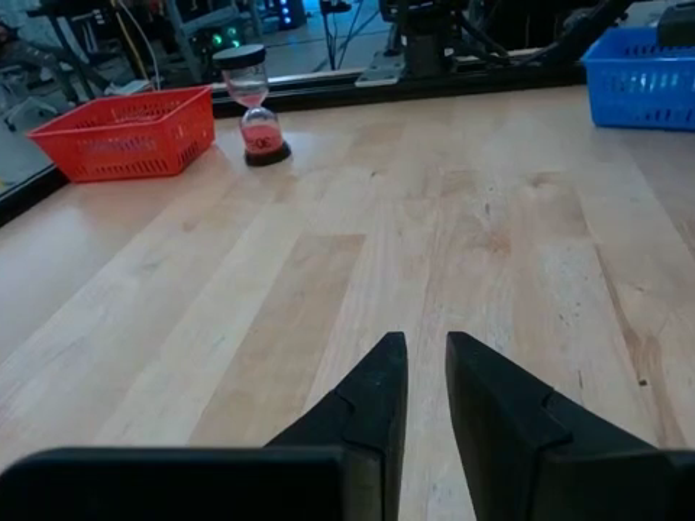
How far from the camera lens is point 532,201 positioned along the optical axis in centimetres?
31.1

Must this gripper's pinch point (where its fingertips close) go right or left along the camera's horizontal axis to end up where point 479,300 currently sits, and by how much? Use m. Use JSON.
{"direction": "right", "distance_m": 0.052}

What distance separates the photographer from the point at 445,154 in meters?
0.398

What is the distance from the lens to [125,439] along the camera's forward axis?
0.213 metres

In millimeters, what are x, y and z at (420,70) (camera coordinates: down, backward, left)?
(-218, -534, -84)

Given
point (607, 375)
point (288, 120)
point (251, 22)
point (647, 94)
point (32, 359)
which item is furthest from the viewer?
point (251, 22)

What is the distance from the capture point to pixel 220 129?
567 mm

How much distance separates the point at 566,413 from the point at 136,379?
0.228m

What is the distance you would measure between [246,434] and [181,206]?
0.257m

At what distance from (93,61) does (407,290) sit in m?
4.416

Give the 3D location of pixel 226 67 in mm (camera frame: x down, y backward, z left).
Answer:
(-164, -406, 102)

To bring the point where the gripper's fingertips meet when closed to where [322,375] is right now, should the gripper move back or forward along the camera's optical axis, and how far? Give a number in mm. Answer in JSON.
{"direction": "forward", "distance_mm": 112}

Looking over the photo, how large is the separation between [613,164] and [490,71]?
0.222 m

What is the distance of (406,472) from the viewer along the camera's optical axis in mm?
172

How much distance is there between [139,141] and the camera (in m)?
0.451

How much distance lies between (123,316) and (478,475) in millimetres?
263

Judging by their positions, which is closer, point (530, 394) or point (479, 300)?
point (530, 394)

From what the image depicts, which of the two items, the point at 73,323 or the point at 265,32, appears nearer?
the point at 73,323

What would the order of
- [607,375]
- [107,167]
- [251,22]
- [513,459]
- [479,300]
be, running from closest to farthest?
[513,459]
[607,375]
[479,300]
[107,167]
[251,22]

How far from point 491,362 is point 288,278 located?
0.705 feet

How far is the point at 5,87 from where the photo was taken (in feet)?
12.883

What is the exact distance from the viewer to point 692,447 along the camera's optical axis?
6.16 inches

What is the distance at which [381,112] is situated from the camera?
516 mm

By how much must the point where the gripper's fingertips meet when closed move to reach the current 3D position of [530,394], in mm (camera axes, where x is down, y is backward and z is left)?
(1, 37, -11)

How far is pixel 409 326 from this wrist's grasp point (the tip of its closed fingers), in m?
0.129

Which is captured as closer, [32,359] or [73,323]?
[32,359]

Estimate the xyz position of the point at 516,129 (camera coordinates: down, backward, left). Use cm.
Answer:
(-11.8, -41.5, -15.3)
